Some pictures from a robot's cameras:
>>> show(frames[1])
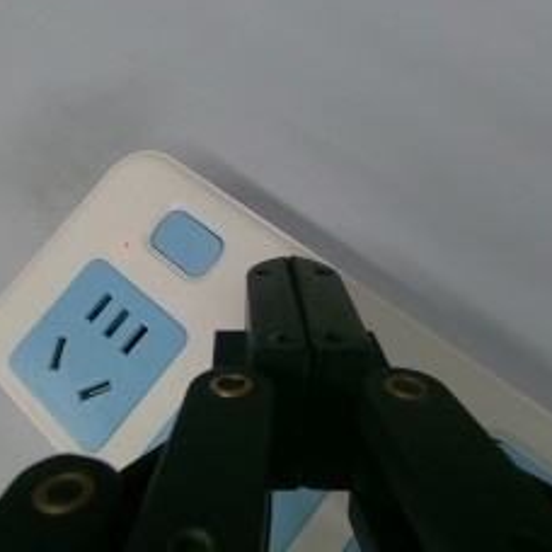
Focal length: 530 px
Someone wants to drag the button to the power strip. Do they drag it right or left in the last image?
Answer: Left
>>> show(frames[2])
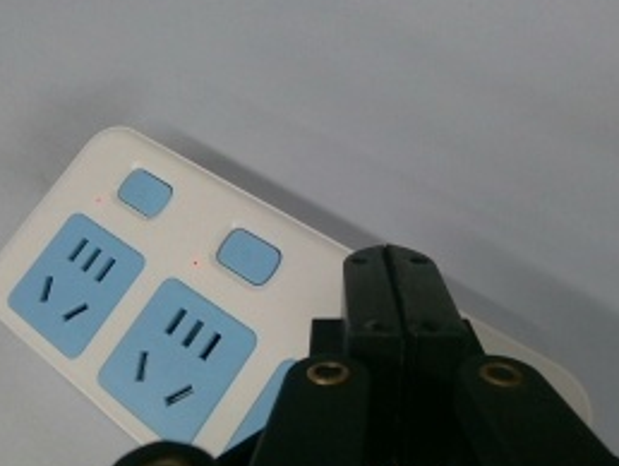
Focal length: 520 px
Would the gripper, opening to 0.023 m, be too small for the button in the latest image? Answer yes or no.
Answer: No
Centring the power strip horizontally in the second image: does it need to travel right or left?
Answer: Right
